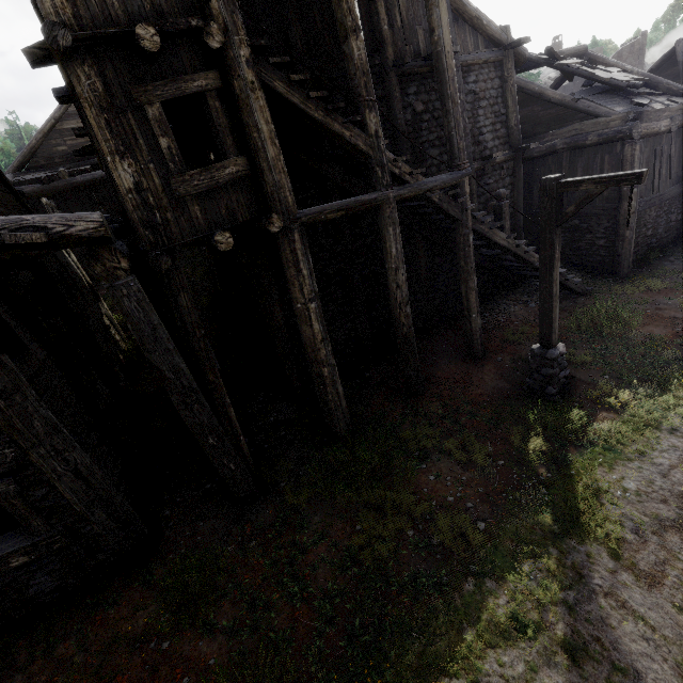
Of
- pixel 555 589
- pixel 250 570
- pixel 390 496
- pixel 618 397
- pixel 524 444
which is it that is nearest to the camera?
pixel 555 589

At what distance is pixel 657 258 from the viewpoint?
44.5 feet

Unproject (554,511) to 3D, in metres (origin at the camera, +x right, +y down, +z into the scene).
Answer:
(3.27, 2.61, 5.24)

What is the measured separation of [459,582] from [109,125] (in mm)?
8195

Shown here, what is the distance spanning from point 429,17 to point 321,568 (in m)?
10.6

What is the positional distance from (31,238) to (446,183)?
7683 millimetres

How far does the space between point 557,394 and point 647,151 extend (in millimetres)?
10835

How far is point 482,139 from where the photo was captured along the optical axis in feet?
36.0

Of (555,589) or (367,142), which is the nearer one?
(555,589)

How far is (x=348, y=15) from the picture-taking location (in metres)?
6.03

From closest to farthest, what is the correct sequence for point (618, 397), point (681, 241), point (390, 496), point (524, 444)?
point (390, 496) → point (524, 444) → point (618, 397) → point (681, 241)

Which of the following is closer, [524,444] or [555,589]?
[555,589]

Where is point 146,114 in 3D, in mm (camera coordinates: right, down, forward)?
(-2925, -3406, 5129)

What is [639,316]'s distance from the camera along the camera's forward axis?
10.3 metres

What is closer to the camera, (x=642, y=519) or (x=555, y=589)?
(x=555, y=589)

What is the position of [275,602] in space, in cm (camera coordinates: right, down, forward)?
(-96, 382, 500)

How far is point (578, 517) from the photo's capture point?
529 cm

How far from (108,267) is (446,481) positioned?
6.76 metres

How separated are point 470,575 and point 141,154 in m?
7.88

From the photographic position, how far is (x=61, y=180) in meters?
16.5

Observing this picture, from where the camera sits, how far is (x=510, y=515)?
5609 mm

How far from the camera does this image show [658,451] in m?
6.02

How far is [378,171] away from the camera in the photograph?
7039 mm
